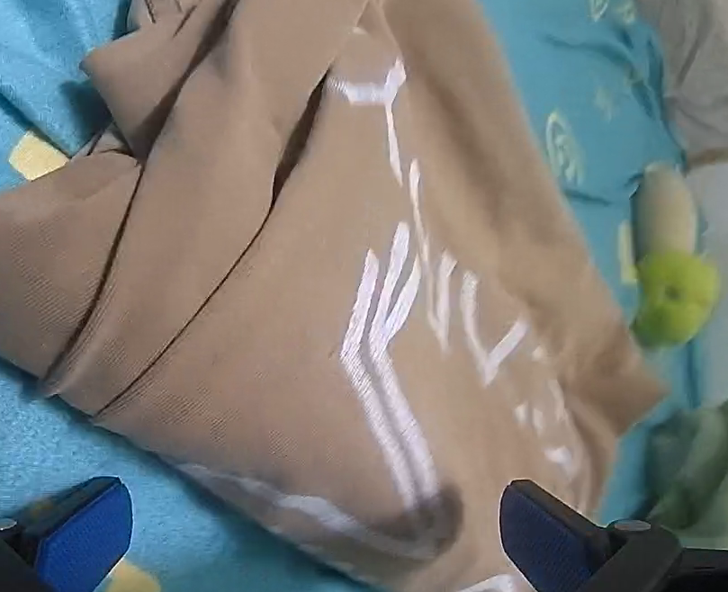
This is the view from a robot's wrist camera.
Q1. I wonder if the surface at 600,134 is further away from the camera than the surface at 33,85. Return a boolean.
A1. True

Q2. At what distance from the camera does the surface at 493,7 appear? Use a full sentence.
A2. The estimated depth of the surface at 493,7 from the camera is 437 mm.

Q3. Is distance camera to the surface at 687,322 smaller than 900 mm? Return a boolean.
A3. True

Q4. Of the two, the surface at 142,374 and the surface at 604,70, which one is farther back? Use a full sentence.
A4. Comparing how far the surface at 142,374 and the surface at 604,70 are from the camera, the farther is the surface at 604,70.

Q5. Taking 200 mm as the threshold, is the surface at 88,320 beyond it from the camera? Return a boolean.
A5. False

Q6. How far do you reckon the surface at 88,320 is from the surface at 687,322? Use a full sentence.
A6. The 3D distance between the surface at 88,320 and the surface at 687,322 comes to 673 mm.

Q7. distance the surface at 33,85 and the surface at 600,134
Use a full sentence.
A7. distance from the surface at 33,85 to the surface at 600,134 is roughly 572 mm

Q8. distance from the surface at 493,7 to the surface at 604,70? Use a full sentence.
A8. The estimated distance from the surface at 604,70 to the surface at 493,7 is 318 mm.

